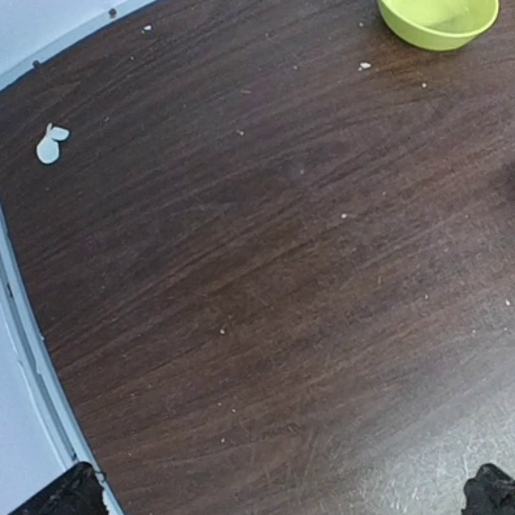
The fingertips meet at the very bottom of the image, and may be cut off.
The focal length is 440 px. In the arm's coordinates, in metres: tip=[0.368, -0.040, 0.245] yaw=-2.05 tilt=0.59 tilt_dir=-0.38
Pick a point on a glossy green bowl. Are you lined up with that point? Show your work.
Glossy green bowl: pixel (438, 0)
Going straight down, the gripper lands at: (304, 389)
Error right in the picture ≈ 0.133 m
Error up in the picture ≈ 0.351 m
Picture right, in the arm's axes = (cos(yaw), sin(yaw)) = (cos(-2.05), sin(-2.05)) = (-0.461, -0.887)
Picture up, in the arm's axes = (-sin(yaw), cos(yaw)) = (0.887, -0.461)
Move = error right × picture right + error up × picture up = 0.133 × (-0.461, -0.887) + 0.351 × (0.887, -0.461) = (0.250, -0.280) m
Goal = tip + move = (0.368, -0.040) + (0.250, -0.280) = (0.618, -0.320) m
Length of the move = √(0.250² + (-0.280)²) = 0.375 m
Lined up (within 0.02 m)? 0.375 ≥ 0.02, so no
